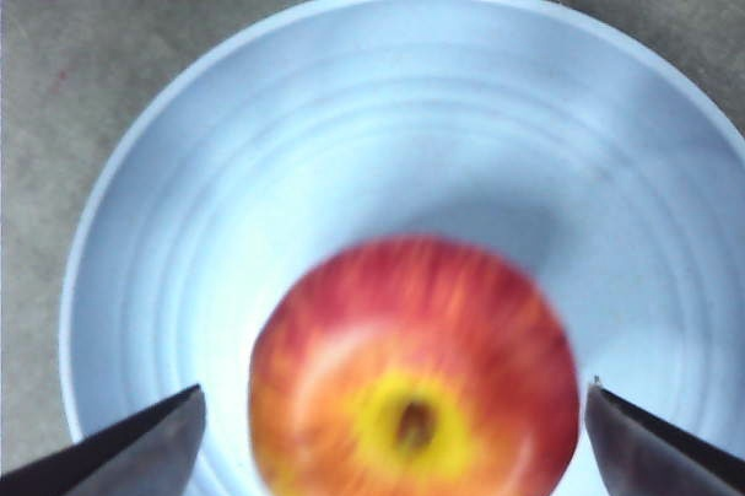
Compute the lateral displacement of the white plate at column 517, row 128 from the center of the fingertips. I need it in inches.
1.3 inches to the right
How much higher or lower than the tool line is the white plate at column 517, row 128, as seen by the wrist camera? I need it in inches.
2.3 inches up
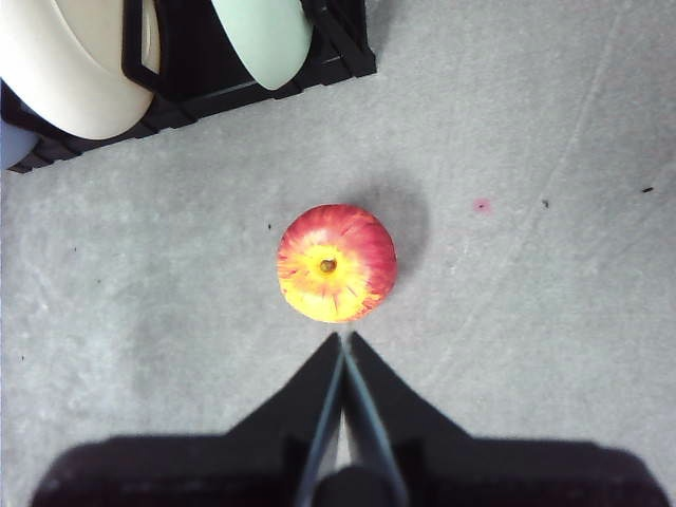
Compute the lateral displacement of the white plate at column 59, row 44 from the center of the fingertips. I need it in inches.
6.7 inches to the left
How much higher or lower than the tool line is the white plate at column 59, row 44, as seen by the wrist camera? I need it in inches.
3.3 inches up
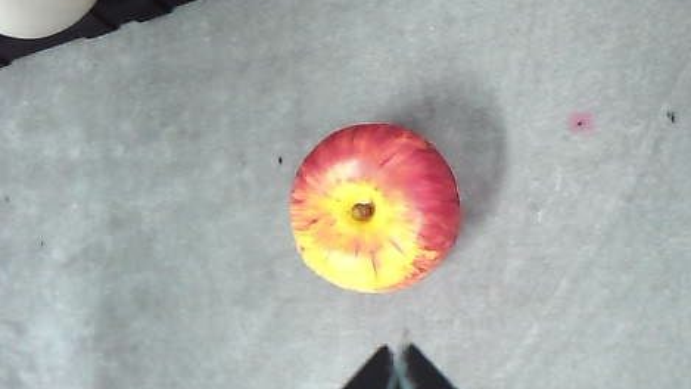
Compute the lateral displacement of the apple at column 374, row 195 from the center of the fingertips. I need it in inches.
0.4 inches to the left
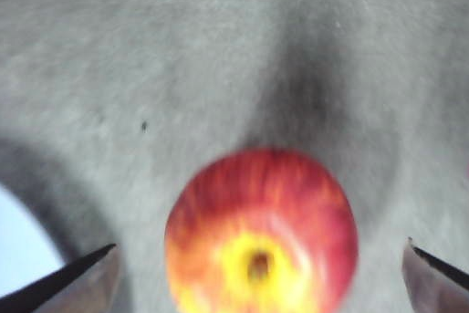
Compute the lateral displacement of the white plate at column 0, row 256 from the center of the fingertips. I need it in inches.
5.9 inches to the left
